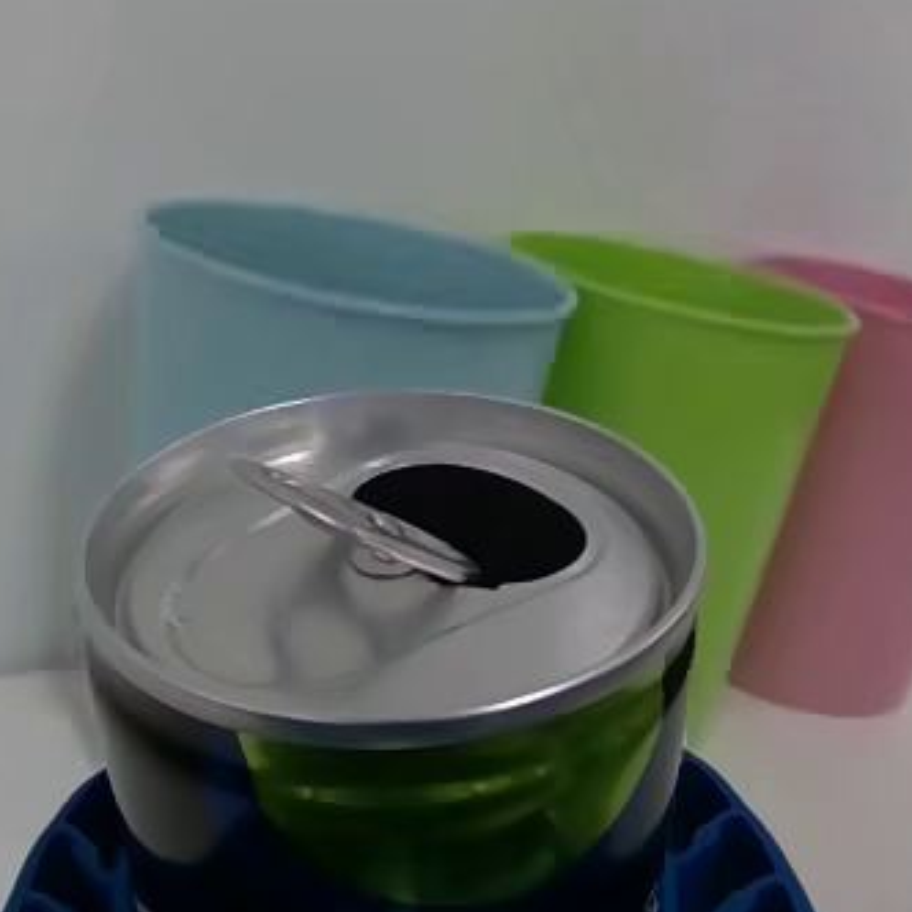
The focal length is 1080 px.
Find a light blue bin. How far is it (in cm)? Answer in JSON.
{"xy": [218, 306], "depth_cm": 34.2}
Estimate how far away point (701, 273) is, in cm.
56.4
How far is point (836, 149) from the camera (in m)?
0.63
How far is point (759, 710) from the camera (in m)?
0.58
